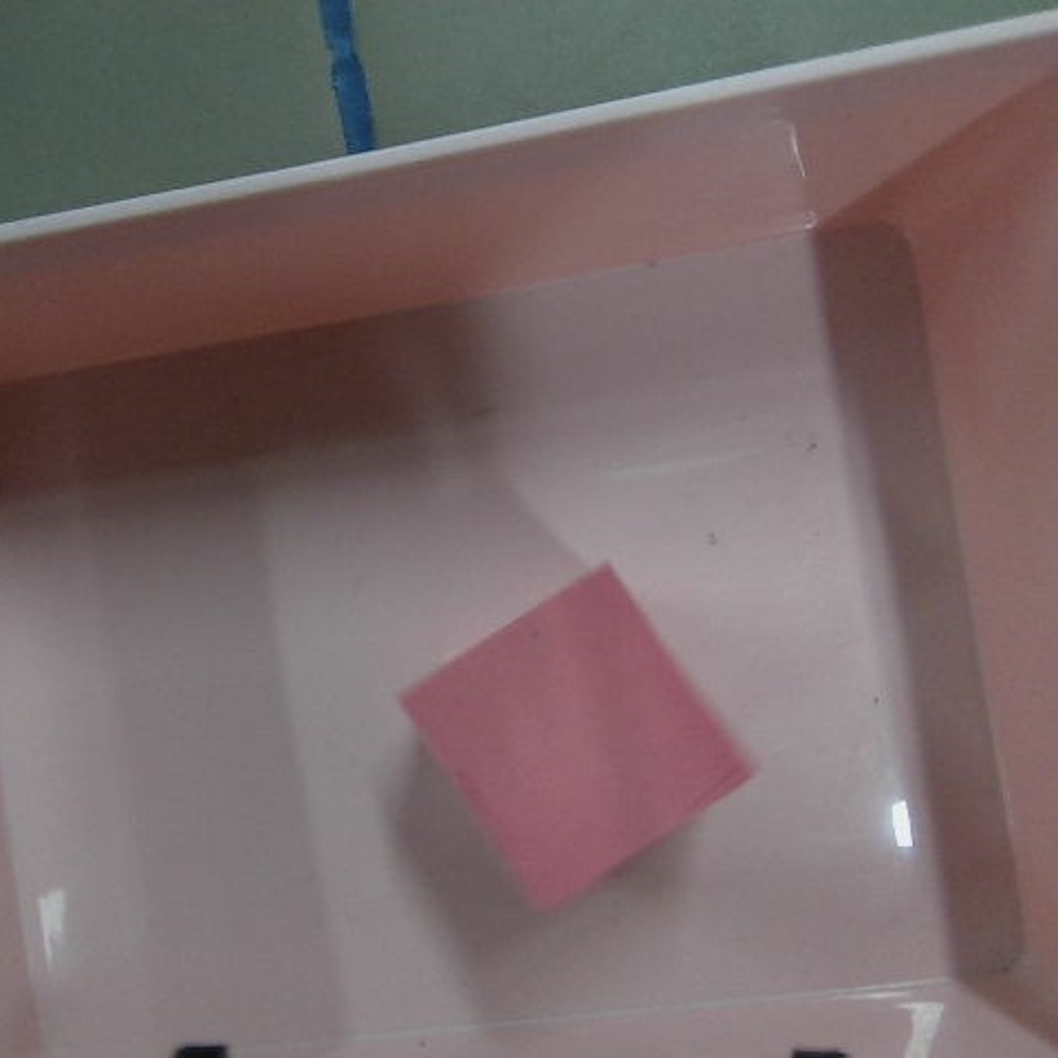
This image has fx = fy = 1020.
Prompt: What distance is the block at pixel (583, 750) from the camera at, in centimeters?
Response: 24.8

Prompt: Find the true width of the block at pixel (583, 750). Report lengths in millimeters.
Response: 62

